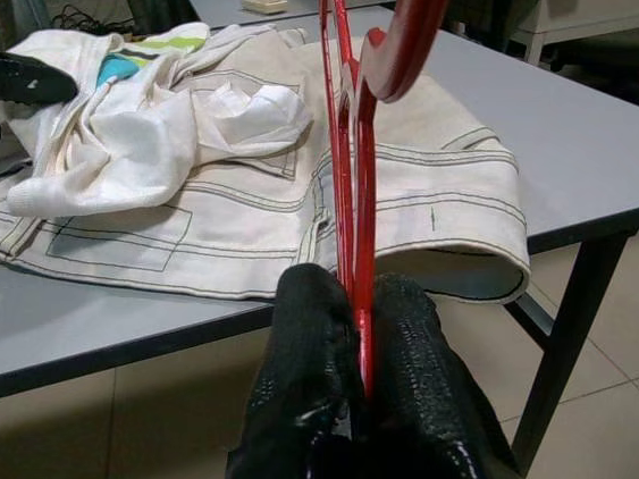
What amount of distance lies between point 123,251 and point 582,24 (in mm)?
1063

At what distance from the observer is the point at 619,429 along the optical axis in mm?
857

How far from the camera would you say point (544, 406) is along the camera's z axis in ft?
1.814

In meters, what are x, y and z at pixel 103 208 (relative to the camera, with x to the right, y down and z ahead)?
(-0.123, -0.017, 0.259)

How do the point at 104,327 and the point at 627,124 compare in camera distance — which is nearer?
the point at 104,327

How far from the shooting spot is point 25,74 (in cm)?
31.3

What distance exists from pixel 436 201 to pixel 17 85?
29.0 cm

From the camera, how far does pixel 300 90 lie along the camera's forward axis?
1.347 ft

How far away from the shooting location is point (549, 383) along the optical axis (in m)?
0.531

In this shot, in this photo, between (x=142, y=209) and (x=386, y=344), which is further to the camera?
(x=142, y=209)

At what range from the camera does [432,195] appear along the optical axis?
0.226 m

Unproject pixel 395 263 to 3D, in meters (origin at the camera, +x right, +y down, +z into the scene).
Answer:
(0.037, 0.012, 0.230)

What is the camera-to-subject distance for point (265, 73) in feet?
1.446

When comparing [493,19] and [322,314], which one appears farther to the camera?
[493,19]

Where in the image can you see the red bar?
(344,126)

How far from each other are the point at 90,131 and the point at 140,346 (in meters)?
0.170

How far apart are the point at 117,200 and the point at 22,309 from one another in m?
0.080

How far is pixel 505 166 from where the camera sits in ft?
0.846
